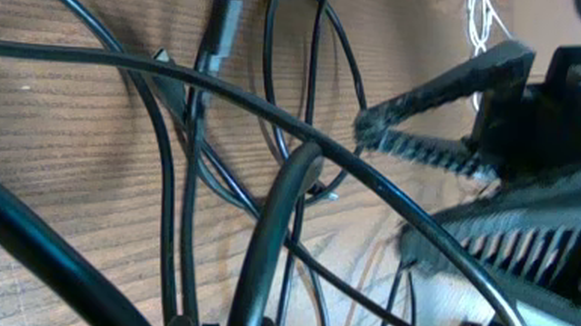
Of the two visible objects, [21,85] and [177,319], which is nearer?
[177,319]

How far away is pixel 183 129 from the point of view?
0.211 metres

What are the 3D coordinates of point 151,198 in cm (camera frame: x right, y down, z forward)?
(-5.8, 1.5, 19.9)

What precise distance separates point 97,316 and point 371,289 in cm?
36.2

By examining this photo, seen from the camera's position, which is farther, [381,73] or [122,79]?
[381,73]

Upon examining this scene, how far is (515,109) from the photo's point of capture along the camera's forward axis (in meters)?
0.235

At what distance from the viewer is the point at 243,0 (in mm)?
251

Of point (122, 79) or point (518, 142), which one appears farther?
point (518, 142)

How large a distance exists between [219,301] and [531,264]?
0.441 feet

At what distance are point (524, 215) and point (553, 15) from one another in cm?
87.2

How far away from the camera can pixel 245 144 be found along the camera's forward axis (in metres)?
0.254

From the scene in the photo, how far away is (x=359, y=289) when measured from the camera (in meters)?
0.384

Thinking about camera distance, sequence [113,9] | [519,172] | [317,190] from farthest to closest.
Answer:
[317,190] > [519,172] > [113,9]

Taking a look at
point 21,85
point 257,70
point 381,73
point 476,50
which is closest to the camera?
point 21,85

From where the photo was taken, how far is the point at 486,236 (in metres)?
0.173

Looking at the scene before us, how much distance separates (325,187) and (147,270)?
5.94 inches

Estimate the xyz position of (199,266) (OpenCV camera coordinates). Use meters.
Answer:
(-0.043, 0.048, 0.225)

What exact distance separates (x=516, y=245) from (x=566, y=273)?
0.019 m

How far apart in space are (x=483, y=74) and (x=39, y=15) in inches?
7.09

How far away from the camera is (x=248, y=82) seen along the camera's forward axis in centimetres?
25.6

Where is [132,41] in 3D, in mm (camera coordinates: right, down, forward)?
(-63, -48, 188)

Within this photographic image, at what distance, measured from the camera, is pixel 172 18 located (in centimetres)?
20.8

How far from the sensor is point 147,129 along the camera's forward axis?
0.643 ft
